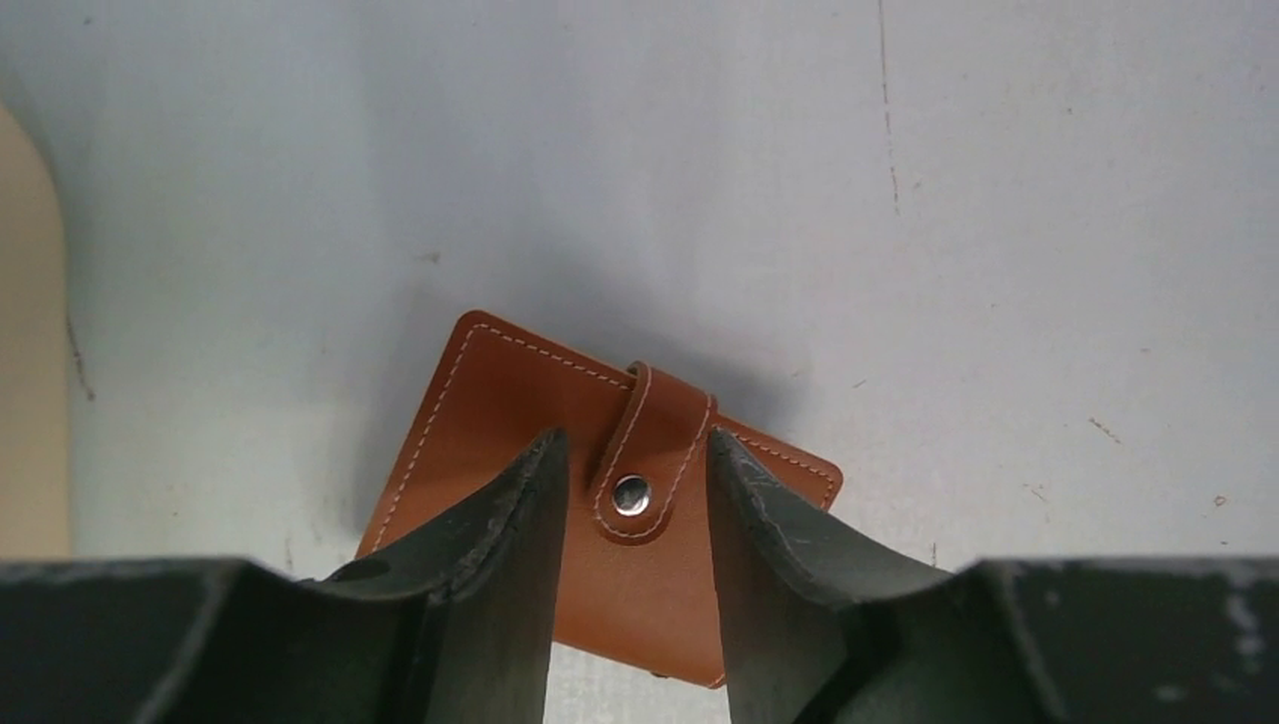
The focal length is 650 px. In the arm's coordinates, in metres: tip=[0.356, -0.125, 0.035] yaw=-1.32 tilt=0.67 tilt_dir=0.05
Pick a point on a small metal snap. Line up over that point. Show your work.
Small metal snap: pixel (632, 490)
Where the gripper would land: (632, 433)
Error right in the image ≈ -0.001 m
Error up in the image ≈ -0.014 m
Image right, in the arm's axes = (cos(yaw), sin(yaw)) = (cos(-1.32), sin(-1.32)) = (0.248, -0.969)
Image up, in the arm's axes = (-sin(yaw), cos(yaw)) = (0.969, 0.248)
Move = error right * image right + error up * image up = -0.001 * (0.248, -0.969) + (-0.014) * (0.969, 0.248) = (-0.014, -0.003) m
Target = tip + move = (0.356, -0.125) + (-0.014, -0.003) = (0.342, -0.128) m
Length of the move = sqrt((-0.014)^2 + (-0.003)^2) = 0.014 m
Already lined up (within 0.02 m)? 0.014 < 0.02, so yes
